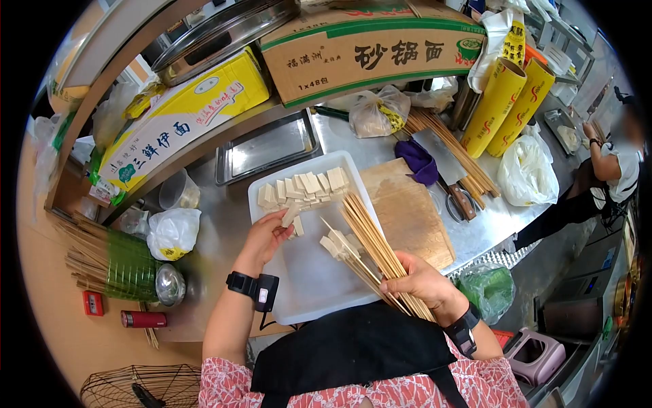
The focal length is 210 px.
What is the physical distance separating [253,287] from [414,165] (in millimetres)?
508

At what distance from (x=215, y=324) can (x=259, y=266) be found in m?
0.141

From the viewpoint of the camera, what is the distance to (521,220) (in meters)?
0.506

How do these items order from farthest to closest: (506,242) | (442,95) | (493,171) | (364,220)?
(493,171) → (506,242) → (442,95) → (364,220)

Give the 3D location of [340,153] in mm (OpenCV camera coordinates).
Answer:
(14, -137, 504)

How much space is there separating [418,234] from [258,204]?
41.0 centimetres

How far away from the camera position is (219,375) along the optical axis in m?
0.188

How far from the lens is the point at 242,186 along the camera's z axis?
655 millimetres

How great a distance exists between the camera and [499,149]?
1.856ft

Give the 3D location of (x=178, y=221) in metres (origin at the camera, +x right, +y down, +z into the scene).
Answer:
(-0.488, 0.039, 0.521)

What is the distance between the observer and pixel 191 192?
0.683 m

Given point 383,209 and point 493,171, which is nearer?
point 383,209

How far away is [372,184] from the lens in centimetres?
57.3

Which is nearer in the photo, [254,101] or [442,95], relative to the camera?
[254,101]

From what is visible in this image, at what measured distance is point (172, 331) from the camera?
51.1cm

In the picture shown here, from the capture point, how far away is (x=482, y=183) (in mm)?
538

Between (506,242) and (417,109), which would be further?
(417,109)

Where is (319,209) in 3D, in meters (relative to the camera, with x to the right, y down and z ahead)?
(-0.039, 0.000, 0.552)

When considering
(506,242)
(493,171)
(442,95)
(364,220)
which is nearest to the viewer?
(364,220)

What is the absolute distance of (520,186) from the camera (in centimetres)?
44.9

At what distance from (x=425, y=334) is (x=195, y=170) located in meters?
0.905

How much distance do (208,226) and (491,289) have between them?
5.061ft

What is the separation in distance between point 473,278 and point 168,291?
138.8cm
